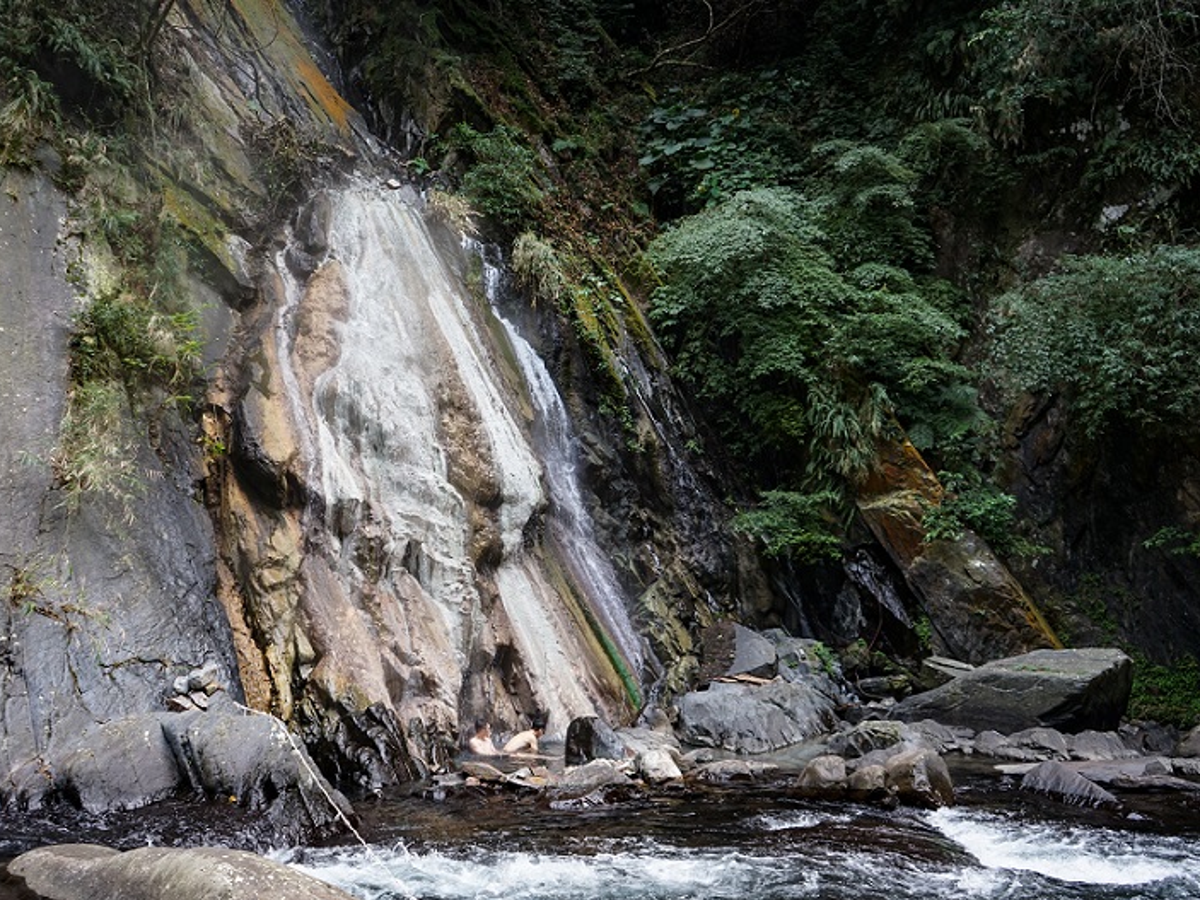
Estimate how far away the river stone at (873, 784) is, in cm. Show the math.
Edge pixels: (848, 794), (893, 794)
True size ~ 34.6 cm
Size in the image = 893 - 848 = 45 px
Focal length ~ 870 px
Depth = focal length * true size / size in the image = 870 * 34.6 / 45 = 668.9 cm
